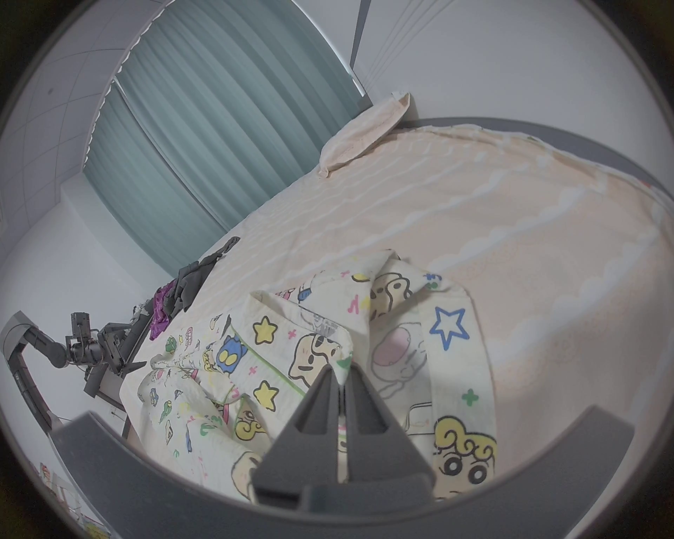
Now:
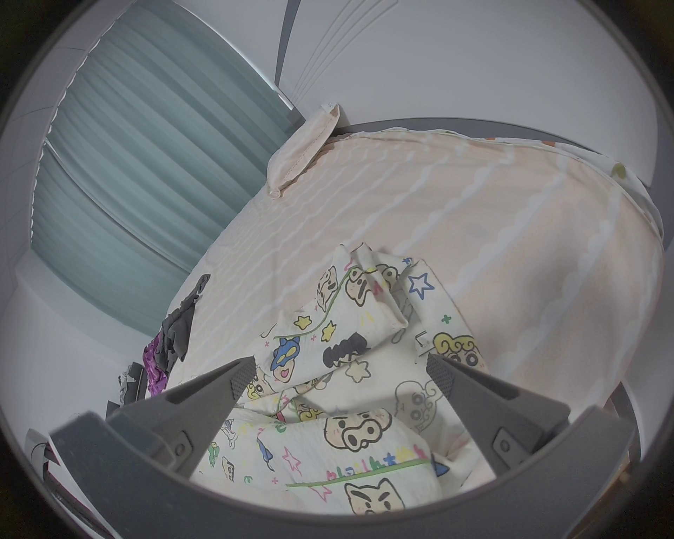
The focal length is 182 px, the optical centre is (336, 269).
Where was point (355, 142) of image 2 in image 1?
[419, 135]
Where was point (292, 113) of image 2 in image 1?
[363, 100]
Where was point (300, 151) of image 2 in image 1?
[359, 135]
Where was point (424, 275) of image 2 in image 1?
[460, 312]
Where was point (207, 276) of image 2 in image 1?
[237, 239]
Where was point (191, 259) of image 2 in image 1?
[232, 220]
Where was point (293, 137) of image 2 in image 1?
[356, 119]
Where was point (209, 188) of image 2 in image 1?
[265, 157]
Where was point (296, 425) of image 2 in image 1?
[216, 438]
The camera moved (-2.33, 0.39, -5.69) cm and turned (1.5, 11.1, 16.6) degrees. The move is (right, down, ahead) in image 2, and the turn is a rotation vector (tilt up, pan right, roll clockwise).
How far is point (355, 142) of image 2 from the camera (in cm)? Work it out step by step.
Same point in image 1: (419, 135)
Lens distortion: too large to triangulate
Depth: about 49.5 cm
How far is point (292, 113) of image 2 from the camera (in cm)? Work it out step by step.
Same point in image 1: (363, 100)
Lens distortion: too large to triangulate
Depth: about 107.0 cm
